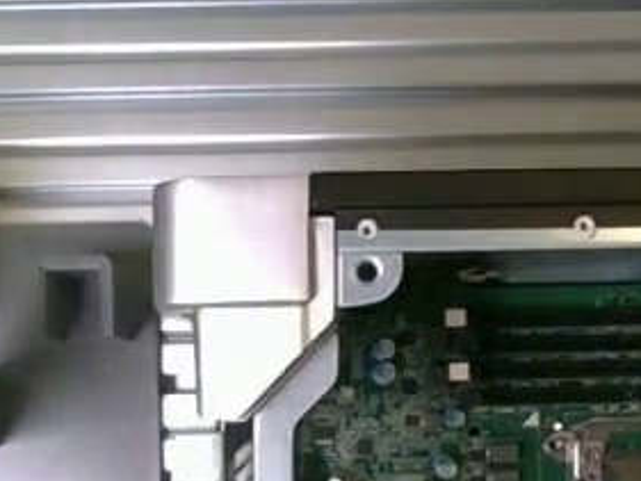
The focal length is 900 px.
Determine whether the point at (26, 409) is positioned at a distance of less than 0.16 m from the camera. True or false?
False.
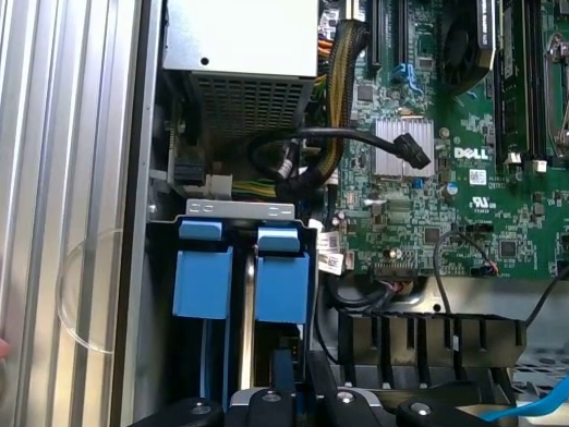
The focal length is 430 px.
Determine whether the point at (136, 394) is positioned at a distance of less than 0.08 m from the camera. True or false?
False.
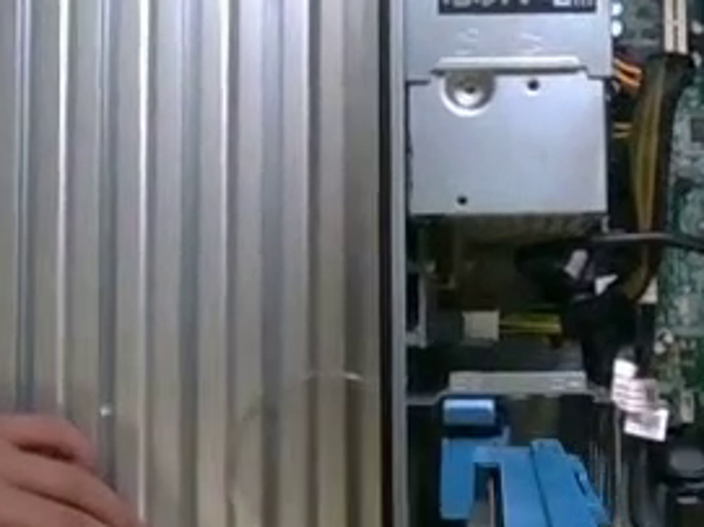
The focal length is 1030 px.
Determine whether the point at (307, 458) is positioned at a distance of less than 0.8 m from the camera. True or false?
True.
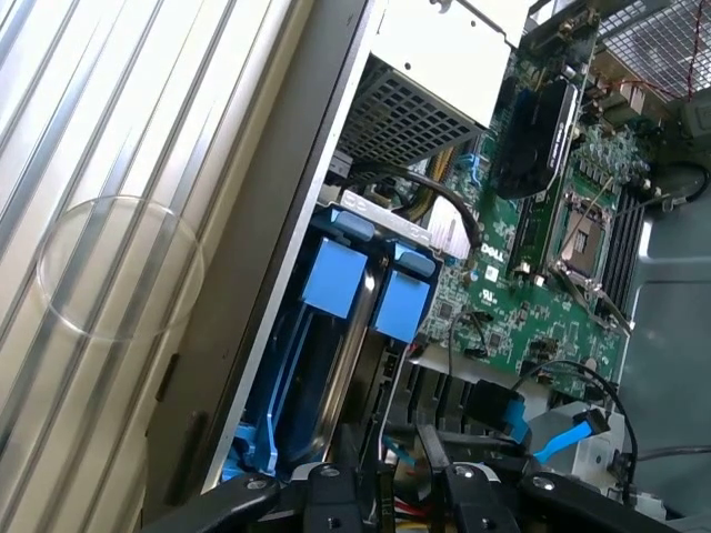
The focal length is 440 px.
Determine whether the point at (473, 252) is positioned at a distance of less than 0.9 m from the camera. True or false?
True.
